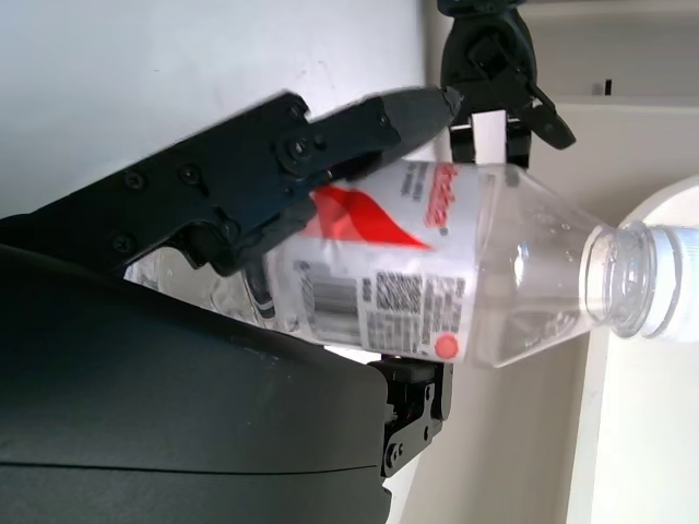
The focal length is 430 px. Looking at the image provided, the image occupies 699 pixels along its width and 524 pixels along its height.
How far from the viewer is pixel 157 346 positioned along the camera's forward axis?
56mm

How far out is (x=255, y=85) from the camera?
191mm

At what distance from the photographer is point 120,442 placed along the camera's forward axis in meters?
0.052

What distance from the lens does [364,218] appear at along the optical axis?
10.1cm

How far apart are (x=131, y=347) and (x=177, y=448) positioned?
0.015 meters

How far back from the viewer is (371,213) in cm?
10.1

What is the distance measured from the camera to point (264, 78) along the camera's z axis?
19.7 cm

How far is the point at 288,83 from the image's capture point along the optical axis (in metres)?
0.214

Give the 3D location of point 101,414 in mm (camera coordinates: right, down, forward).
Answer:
(-31, 18, 51)

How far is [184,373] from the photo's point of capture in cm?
5.9

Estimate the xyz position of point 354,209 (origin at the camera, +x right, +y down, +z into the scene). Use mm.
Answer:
(-1, -13, 102)

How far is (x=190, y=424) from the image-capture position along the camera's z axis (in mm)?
59

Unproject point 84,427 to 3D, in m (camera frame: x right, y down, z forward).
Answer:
(-0.032, 0.019, 0.049)
